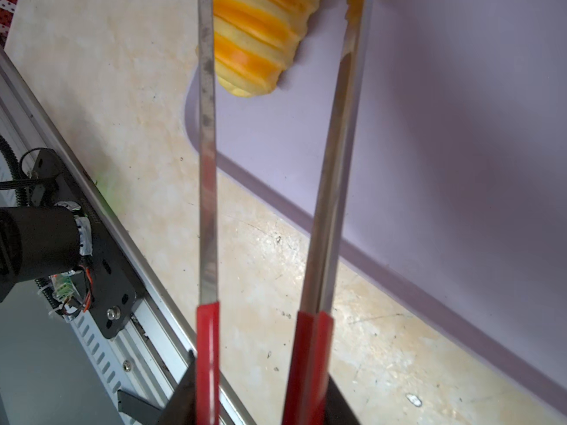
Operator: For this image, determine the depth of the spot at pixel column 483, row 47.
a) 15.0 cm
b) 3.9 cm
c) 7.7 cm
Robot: a) 15.0 cm
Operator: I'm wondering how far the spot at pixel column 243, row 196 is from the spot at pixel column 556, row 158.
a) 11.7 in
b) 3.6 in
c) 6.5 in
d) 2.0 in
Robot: c) 6.5 in
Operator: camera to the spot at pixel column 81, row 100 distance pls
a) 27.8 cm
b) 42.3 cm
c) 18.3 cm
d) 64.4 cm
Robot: a) 27.8 cm
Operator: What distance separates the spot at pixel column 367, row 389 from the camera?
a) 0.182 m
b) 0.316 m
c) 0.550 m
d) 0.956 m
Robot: a) 0.182 m
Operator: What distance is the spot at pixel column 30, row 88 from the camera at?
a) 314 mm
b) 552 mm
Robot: a) 314 mm
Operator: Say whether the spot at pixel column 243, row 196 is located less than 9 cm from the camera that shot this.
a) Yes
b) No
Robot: b) No
